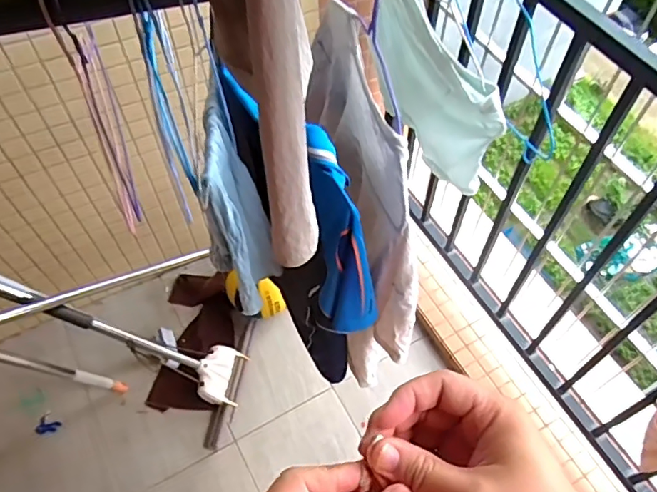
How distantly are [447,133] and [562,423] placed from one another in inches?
42.13

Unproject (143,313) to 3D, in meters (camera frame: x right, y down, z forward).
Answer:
(-0.588, 0.216, 1.700)

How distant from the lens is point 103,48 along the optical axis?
619 mm

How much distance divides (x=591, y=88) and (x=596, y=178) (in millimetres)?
314

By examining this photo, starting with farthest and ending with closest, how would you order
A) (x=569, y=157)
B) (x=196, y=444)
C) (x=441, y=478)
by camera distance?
(x=196, y=444) > (x=569, y=157) > (x=441, y=478)

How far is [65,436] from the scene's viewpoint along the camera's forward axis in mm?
1457

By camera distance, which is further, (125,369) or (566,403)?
(125,369)

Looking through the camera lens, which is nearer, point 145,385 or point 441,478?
point 441,478

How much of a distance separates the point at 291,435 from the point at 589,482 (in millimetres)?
833

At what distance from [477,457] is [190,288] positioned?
154.1 cm

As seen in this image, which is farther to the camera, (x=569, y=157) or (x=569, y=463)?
(x=569, y=463)

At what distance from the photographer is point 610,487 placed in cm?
134.1

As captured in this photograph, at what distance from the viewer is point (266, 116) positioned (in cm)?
28.6

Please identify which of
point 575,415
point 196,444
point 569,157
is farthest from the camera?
point 196,444

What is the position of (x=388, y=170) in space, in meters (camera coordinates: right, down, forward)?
(0.074, -0.093, 0.644)

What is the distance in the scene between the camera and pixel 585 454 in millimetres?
1382

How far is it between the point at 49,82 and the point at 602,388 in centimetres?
163.4

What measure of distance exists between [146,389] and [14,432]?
35.2 cm

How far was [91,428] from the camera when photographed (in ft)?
4.814

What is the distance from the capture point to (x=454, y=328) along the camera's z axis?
159.1 cm

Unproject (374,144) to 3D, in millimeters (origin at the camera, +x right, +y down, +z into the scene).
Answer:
(60, -130, 673)

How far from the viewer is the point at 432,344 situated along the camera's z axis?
1.592 metres

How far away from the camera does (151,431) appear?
1470 millimetres
